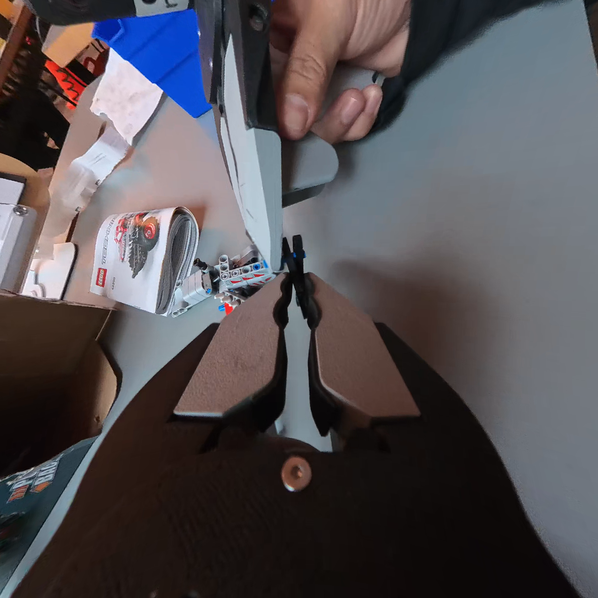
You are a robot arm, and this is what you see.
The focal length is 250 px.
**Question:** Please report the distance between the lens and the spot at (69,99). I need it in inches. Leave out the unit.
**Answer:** 85.1

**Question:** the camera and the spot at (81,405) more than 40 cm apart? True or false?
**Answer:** False.

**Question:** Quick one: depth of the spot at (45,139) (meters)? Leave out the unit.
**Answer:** 1.573

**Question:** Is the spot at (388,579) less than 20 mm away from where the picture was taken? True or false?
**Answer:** False.

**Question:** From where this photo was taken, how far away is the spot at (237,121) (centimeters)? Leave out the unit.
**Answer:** 11.9

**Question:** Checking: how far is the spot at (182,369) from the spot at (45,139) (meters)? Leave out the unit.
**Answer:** 2.388

